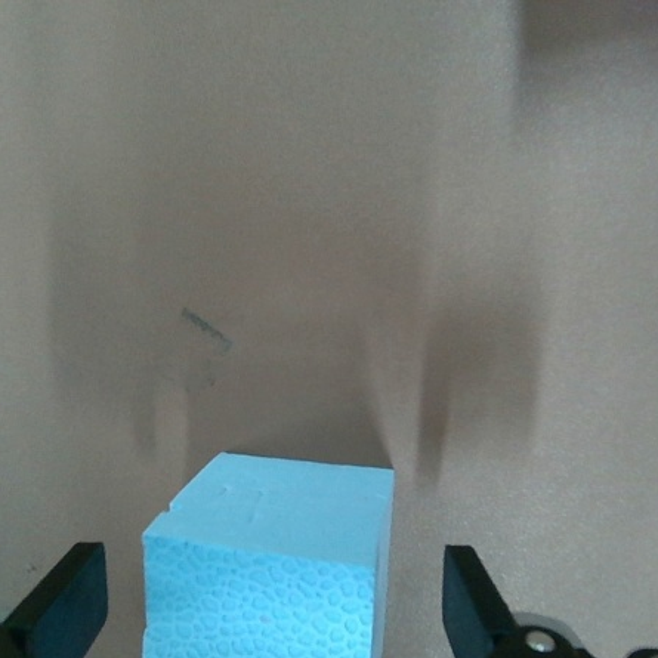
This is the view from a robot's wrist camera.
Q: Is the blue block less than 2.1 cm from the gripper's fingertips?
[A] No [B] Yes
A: A
